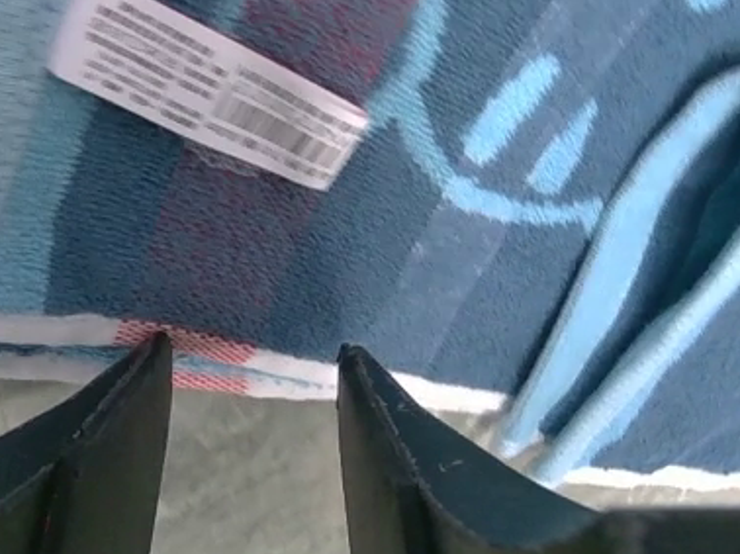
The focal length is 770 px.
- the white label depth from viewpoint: 0.12 metres
